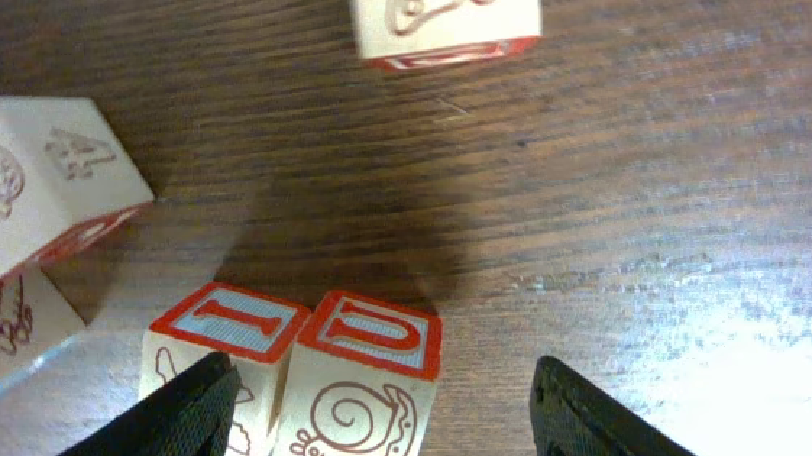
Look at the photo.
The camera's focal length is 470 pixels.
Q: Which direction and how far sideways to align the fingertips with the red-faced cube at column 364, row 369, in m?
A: left by 0.003 m
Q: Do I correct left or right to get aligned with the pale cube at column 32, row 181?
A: left
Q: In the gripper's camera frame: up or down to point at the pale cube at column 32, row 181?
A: up
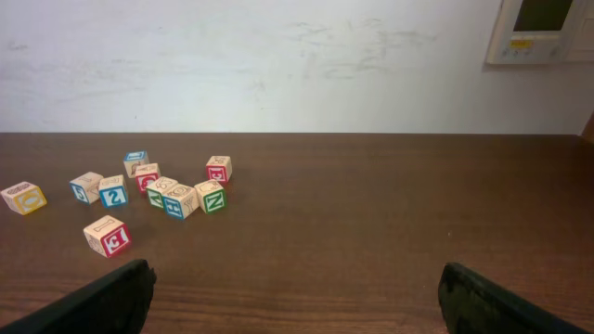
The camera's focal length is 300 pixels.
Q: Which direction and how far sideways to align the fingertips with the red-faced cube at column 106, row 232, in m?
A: left by 0.204 m
